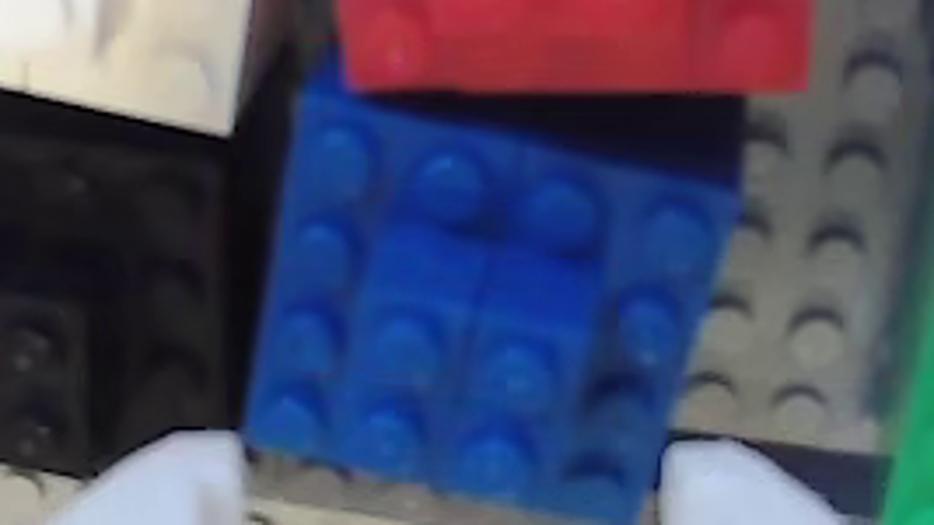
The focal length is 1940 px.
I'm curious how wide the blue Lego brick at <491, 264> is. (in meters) Around 0.031 m.
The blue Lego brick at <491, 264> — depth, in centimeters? Around 13.5 cm.
